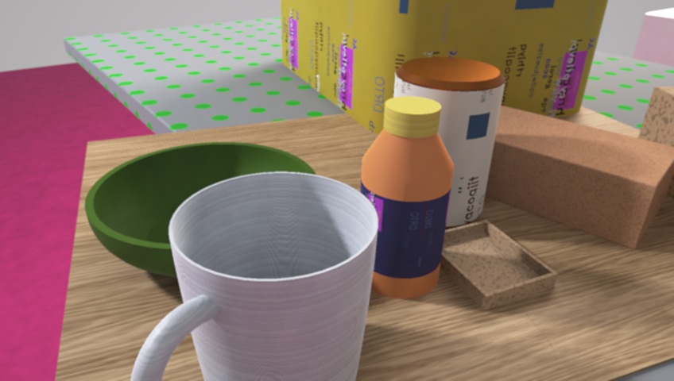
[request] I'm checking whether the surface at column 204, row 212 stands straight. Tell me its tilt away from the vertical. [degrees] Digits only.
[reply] 2
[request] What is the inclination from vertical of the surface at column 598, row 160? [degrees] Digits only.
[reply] 90
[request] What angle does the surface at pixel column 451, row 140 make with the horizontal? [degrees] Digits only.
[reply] 90
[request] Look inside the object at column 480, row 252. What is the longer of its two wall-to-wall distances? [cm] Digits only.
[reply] 6
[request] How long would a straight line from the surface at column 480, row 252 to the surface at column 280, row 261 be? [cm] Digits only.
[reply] 14
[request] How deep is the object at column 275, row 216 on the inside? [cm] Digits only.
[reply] 8
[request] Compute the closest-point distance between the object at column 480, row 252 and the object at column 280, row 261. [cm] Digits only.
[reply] 8
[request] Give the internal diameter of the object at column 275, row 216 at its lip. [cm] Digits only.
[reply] 8
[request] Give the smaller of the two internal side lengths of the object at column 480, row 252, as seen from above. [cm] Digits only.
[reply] 5
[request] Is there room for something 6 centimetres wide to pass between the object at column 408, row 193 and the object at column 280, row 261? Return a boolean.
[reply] False
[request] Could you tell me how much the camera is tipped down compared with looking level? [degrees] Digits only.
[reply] 28
